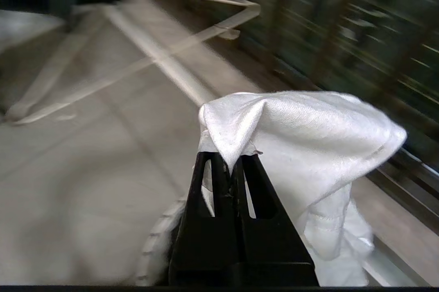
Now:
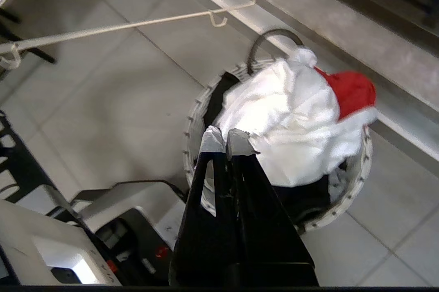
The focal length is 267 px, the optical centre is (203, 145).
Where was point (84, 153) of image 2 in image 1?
[21, 237]
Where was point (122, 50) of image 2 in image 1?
[95, 129]
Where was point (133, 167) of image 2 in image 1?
[75, 265]
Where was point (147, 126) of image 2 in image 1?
[104, 216]
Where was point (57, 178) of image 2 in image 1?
out of view
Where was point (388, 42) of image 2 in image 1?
[361, 183]
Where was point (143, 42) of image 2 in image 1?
[119, 125]
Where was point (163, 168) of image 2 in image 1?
[112, 271]
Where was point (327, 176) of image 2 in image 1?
out of view
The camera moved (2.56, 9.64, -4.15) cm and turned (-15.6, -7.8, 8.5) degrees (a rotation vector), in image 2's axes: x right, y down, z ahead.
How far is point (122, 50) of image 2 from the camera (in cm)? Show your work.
Same point in image 1: (95, 129)
Lens distortion: small
Without the rotation = (95, 129) rotated by (15.6, 7.8, -8.5) degrees = (125, 70)
Disparity in y = 70 - 50 = 20 px
Pixels from centre = 70 - 145 = -75 px
Depth = (focal length * move down - pixels from centre * move ahead) / disparity = (267 * 9.64 - (-75) * (-4.15)) / 20 = (2573.88 - 311.25) / 20 = 2262.63 / 20 = 113.1 cm
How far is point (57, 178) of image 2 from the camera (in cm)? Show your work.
Same point in image 1: out of view, so can't triangulate
Depth ~ 106.8 cm
